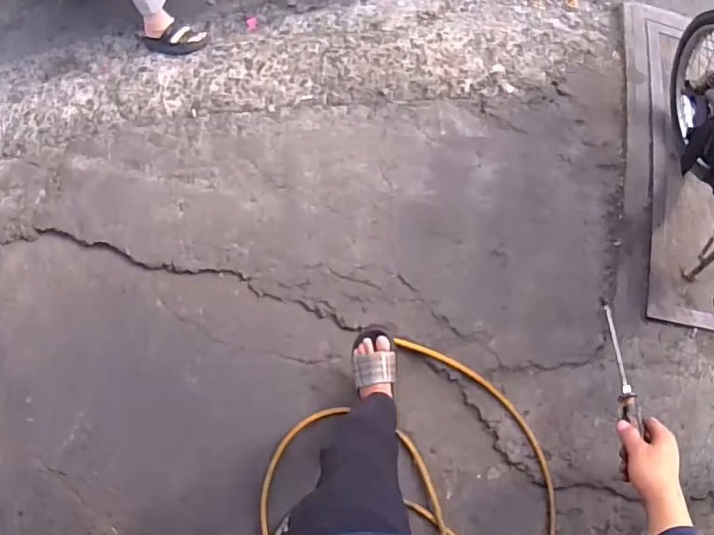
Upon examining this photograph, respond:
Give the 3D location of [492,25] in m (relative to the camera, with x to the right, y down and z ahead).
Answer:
(0.478, -0.842, 1.825)

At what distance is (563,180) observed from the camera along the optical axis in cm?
164.7

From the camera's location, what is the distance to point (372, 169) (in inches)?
63.80

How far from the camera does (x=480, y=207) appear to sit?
5.306 ft

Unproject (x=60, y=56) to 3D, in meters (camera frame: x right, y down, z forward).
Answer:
(-1.081, -0.738, 1.753)

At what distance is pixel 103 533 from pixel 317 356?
0.781m

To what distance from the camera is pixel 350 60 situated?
5.625ft

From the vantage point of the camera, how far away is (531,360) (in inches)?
57.67

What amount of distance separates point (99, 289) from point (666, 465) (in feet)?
4.795

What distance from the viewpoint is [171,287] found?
1520 millimetres

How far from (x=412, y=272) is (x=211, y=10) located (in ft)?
3.925

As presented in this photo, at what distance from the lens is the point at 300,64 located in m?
1.702

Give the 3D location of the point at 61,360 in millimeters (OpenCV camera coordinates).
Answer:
(-830, 280, 1439)

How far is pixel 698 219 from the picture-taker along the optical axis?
1.592 m

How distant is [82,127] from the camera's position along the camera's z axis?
1.611 m
